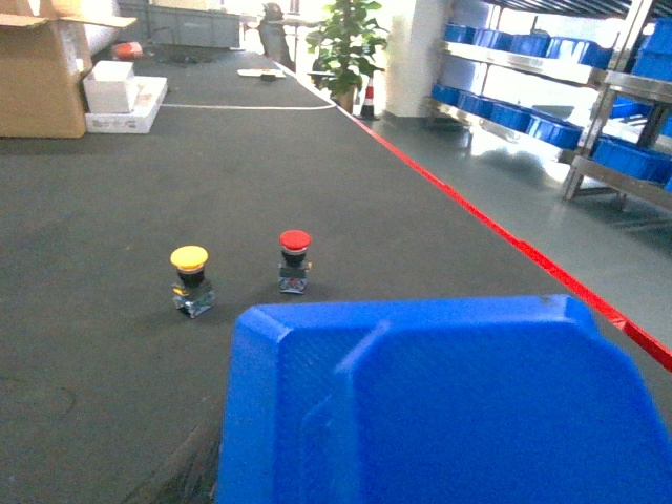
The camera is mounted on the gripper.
Locate a blue bin and estimate the distance from the camera (cm). (420, 403), 5.8 cm
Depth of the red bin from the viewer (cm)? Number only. no red bin in this image
